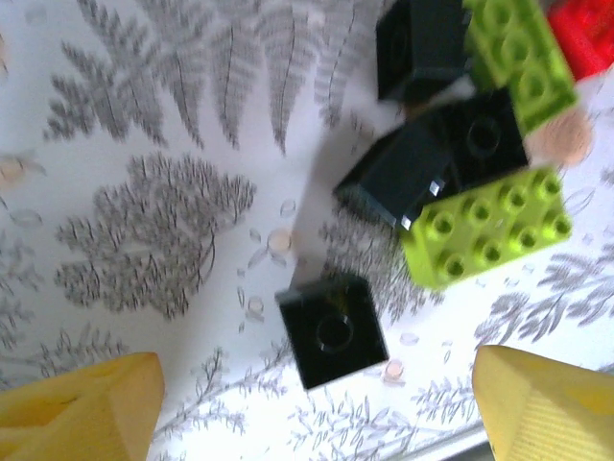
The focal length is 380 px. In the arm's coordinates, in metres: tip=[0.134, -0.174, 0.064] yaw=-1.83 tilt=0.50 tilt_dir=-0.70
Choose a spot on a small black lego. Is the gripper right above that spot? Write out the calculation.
Small black lego: pixel (333, 329)
Spot straight below the gripper: (295, 333)
Gap right in the picture ≈ 0.013 m
Gap up in the picture ≈ 0.001 m
Picture right, in the arm's axes = (cos(yaw), sin(yaw)) = (cos(-1.83), sin(-1.83)) = (-0.256, -0.967)
Picture up, in the arm's axes = (-sin(yaw), cos(yaw)) = (0.967, -0.256)
Move = gap right · picture right + gap up · picture up = 0.013 · (-0.256, -0.967) + 0.001 · (0.967, -0.256) = (-0.002, -0.013) m
New position = tip + move = (0.134, -0.174) + (-0.002, -0.013) = (0.132, -0.187) m
Distance to move = √((-0.002)² + (-0.013)²) = 0.013 m
Lined up (within 0.02 m)? 0.013 < 0.02, so yes
